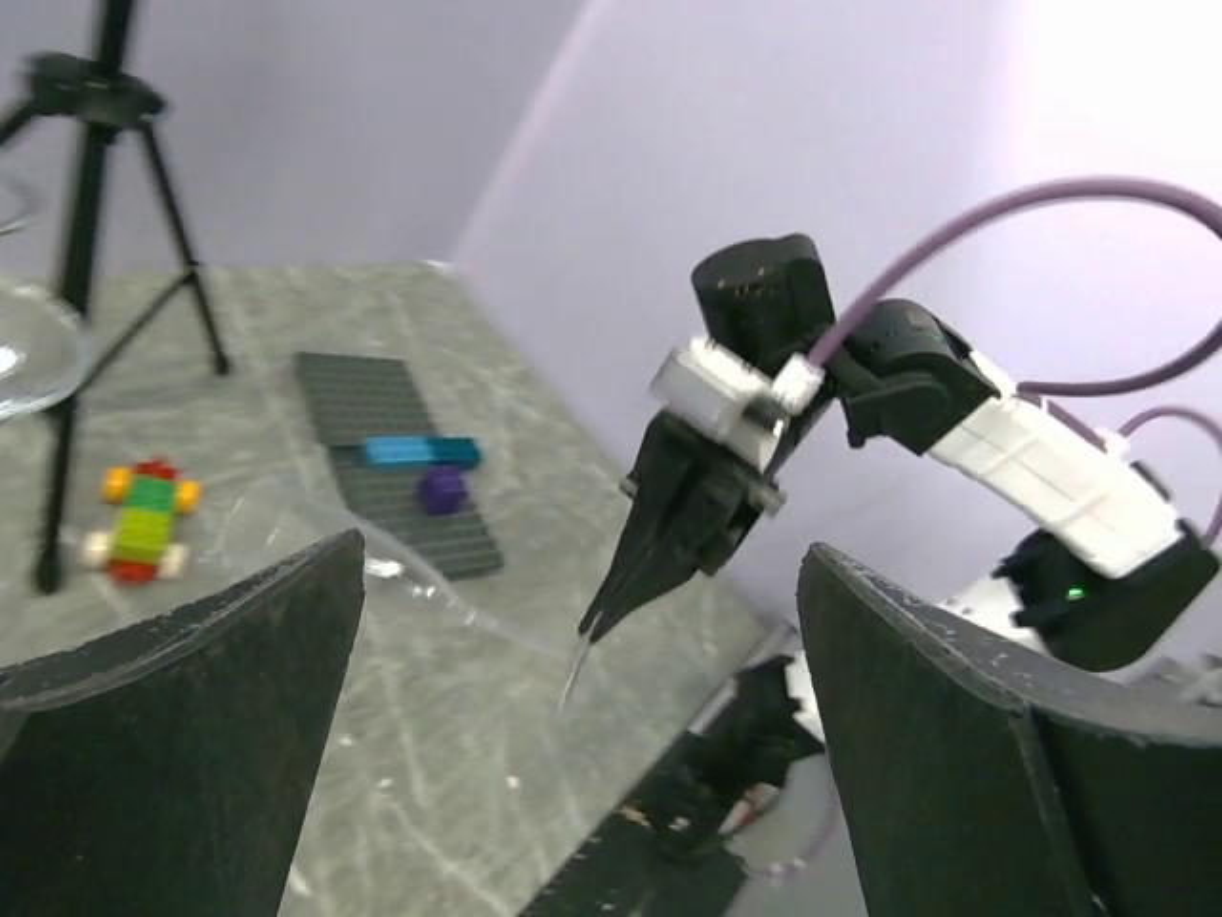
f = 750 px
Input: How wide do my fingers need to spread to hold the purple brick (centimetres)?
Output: about 4.6 cm
